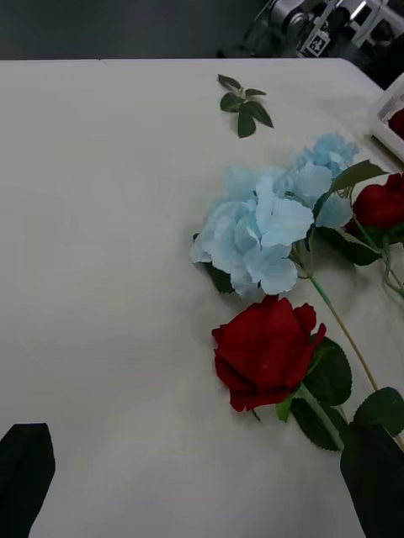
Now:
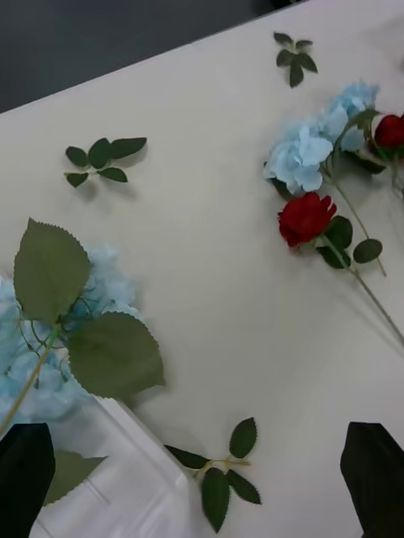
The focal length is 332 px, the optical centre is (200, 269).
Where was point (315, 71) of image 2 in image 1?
[270, 125]
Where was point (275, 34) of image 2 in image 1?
[220, 77]
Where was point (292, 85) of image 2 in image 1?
[241, 135]
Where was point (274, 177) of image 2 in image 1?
[209, 262]
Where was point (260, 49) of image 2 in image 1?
[199, 87]
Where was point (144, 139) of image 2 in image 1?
out of view
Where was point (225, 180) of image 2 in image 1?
[118, 261]
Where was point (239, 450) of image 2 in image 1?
out of view
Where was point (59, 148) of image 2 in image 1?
out of view
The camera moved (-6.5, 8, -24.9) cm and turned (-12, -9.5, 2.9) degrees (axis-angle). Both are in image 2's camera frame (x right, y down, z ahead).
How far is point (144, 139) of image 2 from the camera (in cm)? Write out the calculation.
Same point in image 1: out of view, so can't triangulate
Depth: about 51.5 cm
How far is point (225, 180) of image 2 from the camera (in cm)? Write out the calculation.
Same point in image 1: (118, 261)
Lens distortion: small
Without the rotation = (118, 261) rotated by (12, 9.5, -2.9) degrees = (171, 194)
Disparity in x = 171 - 225 = -54 px
Pixels from centre = 171 - 200 = -29 px
Depth = (focal length * move right - pixels from centre * move ahead) / disparity = (332 * (-6.5) - (-29) * (-24.9)) / (-54) = (-2158 - 722.1) / (-54) = -2880.1 / (-54) = 53.3 cm
